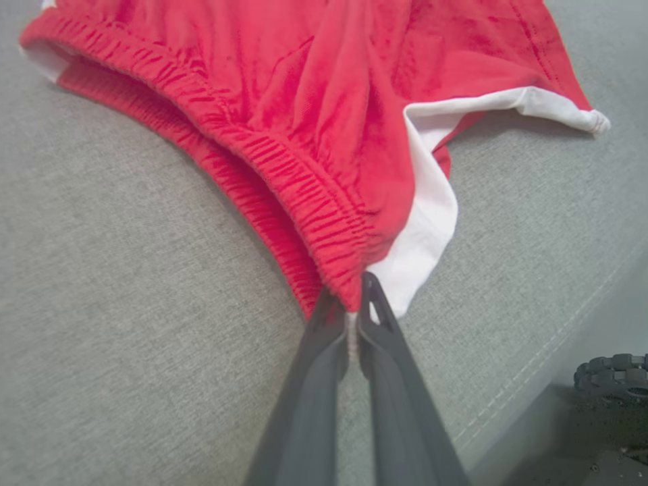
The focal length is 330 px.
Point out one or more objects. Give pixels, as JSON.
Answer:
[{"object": "elastic waistband", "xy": [304, 203]}]

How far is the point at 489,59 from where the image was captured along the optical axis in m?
0.172

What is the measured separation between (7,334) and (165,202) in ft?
0.219

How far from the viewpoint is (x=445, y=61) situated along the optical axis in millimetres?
176

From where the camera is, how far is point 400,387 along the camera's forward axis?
6.4 centimetres

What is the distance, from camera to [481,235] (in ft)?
0.517

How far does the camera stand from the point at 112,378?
115mm

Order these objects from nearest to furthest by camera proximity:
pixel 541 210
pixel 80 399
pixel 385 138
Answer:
1. pixel 80 399
2. pixel 385 138
3. pixel 541 210

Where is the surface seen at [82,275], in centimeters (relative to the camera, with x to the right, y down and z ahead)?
(-8.6, 1.1, 12.6)

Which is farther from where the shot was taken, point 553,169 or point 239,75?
point 553,169

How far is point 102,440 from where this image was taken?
10.8cm

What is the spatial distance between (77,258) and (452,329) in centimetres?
14.8

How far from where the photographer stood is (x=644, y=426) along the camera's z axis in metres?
0.289

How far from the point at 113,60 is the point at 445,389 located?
189 mm

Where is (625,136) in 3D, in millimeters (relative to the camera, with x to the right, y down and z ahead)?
(214, -76, 210)

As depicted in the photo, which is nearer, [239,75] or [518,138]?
[239,75]

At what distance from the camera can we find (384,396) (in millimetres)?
63

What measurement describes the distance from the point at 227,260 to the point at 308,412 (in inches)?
3.32
